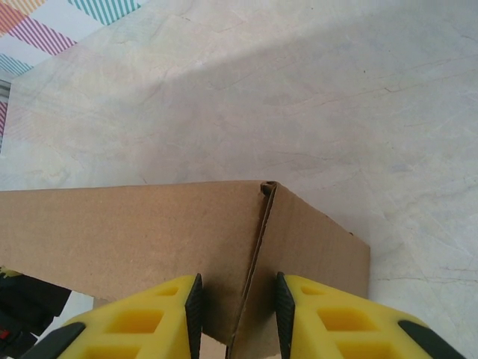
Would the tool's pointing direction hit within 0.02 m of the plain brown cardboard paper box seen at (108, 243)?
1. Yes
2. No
2

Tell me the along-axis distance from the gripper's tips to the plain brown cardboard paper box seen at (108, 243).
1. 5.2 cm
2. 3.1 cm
2

